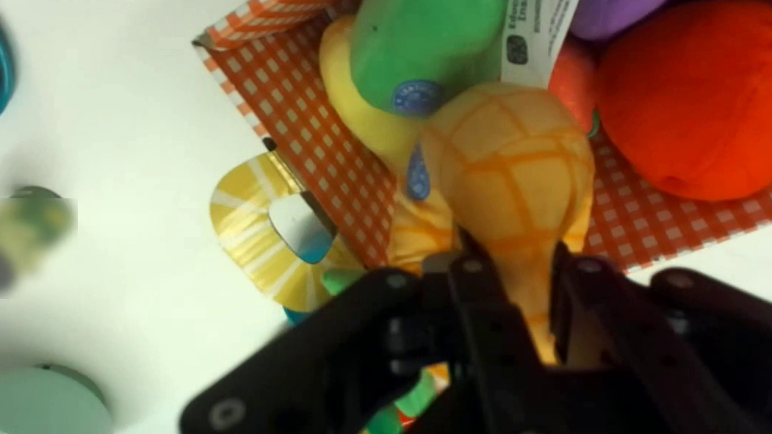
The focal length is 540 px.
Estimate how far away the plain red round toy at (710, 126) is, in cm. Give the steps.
True size ≈ 7.5 cm
Edge pixels: (705, 2), (713, 200)
Apparent size = √((713 - 705)² + (200 - 2)²) = 198 px
Distance from the camera = focal length · true size / apparent size = 540 · 7.5 / 198 = 20.5 cm
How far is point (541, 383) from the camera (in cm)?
8.3
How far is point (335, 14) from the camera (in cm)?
28.3
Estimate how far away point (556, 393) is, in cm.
7.9
